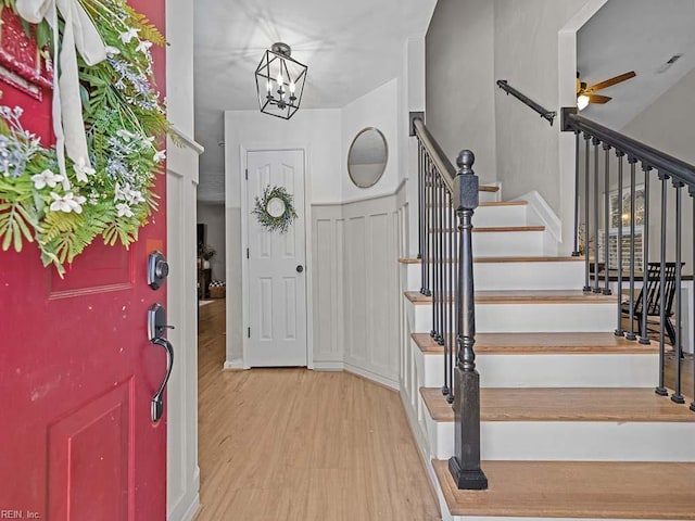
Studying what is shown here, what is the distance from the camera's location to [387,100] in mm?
3020

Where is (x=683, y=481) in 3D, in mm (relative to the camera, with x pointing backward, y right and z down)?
(-1209, 1115, 733)

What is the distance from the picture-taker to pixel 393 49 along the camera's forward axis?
257cm

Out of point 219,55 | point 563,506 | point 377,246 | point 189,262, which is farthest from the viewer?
point 377,246

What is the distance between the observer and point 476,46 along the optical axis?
11.7ft

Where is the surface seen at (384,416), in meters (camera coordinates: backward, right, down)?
(-2.46, 0.25, 1.05)

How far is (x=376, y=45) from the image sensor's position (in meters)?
2.51

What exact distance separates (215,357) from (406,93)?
10.6 ft

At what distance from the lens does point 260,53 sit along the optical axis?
8.62ft

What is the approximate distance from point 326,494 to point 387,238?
1956 mm

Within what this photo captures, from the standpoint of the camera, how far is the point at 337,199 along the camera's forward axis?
3561mm

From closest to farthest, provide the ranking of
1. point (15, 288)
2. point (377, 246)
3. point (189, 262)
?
point (15, 288) < point (189, 262) < point (377, 246)

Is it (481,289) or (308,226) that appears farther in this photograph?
(308,226)

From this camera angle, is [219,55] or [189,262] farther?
[219,55]

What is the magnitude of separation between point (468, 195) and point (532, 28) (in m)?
2.31

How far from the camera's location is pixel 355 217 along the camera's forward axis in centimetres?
341

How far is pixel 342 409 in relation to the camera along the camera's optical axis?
2559 mm

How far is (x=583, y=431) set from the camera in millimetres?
1332

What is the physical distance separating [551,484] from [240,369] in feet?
9.47

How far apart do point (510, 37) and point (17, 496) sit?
3923 mm

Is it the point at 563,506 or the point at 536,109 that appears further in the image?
the point at 536,109

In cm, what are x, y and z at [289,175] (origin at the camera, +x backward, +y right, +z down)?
(-358, -57, -84)

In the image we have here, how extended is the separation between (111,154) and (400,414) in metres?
2.30
